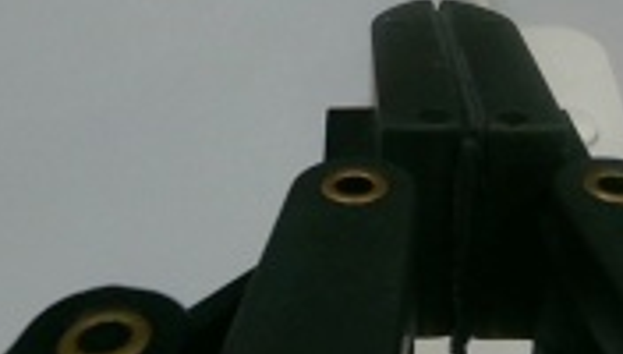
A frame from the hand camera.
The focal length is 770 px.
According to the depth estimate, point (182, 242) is 9.6 inches from the camera.
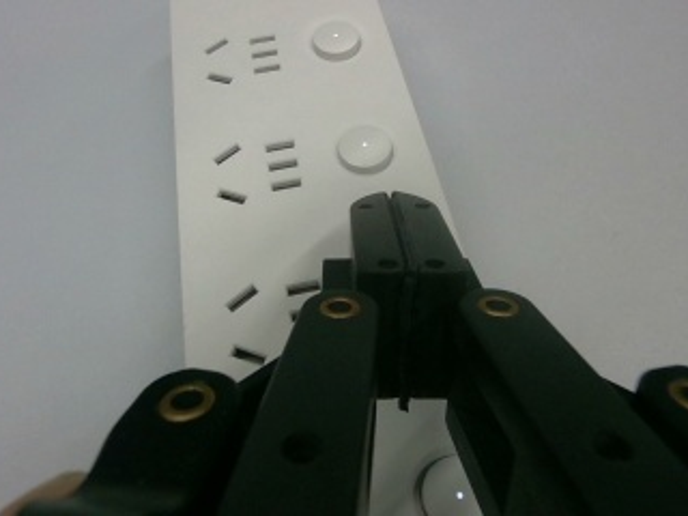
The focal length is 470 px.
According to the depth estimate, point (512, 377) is 2.4 inches from the camera.
